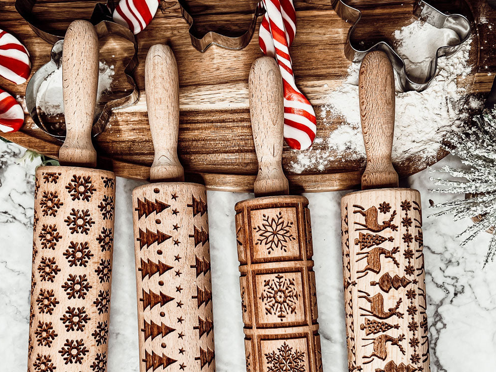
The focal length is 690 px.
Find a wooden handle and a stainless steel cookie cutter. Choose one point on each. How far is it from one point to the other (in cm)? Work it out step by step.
Wooden handle: at (79, 93), depth ≈ 49.7 cm
Stainless steel cookie cutter: at (111, 104), depth ≈ 52.5 cm
Gap across the image ≈ 1.8 cm
Depth gap = 52.5 - 49.7 = 2.8 cm
Straight-line distance = √(gap across the image² + depth gap²) = √(1.8² + 2.8²) = 3.3 cm
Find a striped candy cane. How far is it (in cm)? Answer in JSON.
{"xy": [280, 51], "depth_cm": 50.5}
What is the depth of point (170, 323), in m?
0.495
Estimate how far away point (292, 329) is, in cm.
49.4
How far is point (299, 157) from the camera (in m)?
0.533
